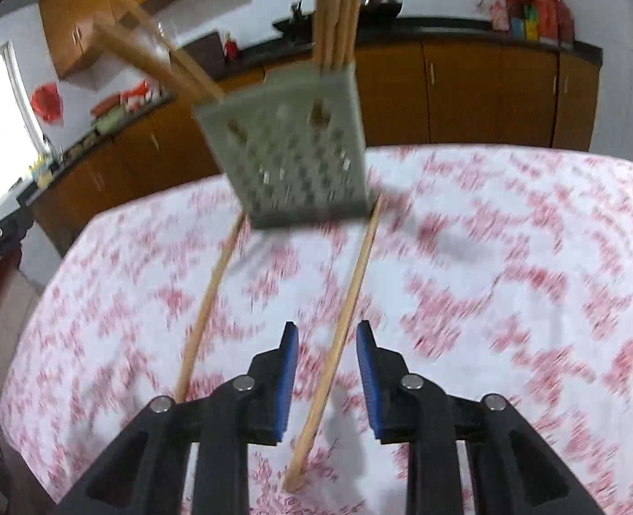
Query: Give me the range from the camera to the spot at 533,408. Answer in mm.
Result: Around 111 millimeters
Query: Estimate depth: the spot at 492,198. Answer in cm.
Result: Around 24.6 centimeters
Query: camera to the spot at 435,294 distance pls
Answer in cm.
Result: Around 18.9 centimeters
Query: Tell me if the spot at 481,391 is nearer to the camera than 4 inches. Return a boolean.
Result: False
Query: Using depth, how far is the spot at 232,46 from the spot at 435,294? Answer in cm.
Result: Around 195.1 centimeters
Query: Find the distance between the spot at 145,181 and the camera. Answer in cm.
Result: Around 161.5 centimeters
